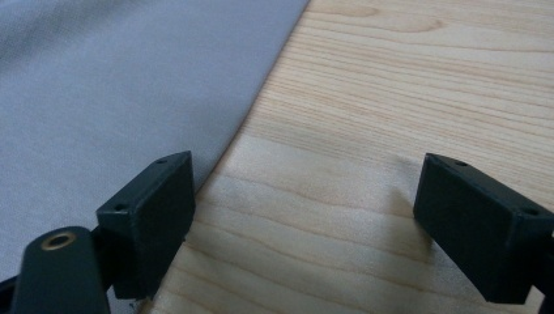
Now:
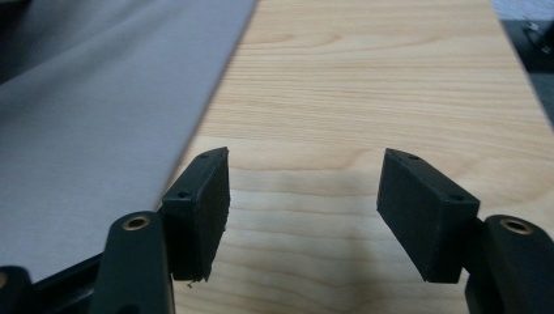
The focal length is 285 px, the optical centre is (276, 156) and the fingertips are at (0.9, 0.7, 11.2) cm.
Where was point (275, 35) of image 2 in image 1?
[356, 7]
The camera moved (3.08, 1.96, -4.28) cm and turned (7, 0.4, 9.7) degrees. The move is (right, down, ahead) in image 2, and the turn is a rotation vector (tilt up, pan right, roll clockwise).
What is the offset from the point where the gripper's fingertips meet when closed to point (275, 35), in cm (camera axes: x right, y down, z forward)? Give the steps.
Match in image 1: (356, 7)
Lens distortion: small
Without the rotation = (356, 7) rotated by (-7, -0.4, -9.7) degrees = (328, 39)
Shift in x = 328 - 275 = 53 px
Pixels from centre = 328 - 276 = 52 px
Depth = (focal length * move right - pixels from centre * move ahead) / shift = (285 * 3.08 - 52 * (-4.28)) / 53 = (877.8 - (-222.56)) / 53 = 1100.36 / 53 = 20.8 cm
Right of the camera = (x - centre x) * depth / focal length = (275 - 276) * 20.8 / 285 = -0.1 cm
Down from the camera = (y - centre y) * depth / focal length = (35 - 156) * 20.8 / 285 = -8.8 cm
From the fingertips = (right, down, depth) - fingertips = (-0.1, -8.8, 20.8) - (0.9, 0.7, 11.2) = (-1.0, -9.5, 9.6) cm
Would the fingertips close on that exact spot? no
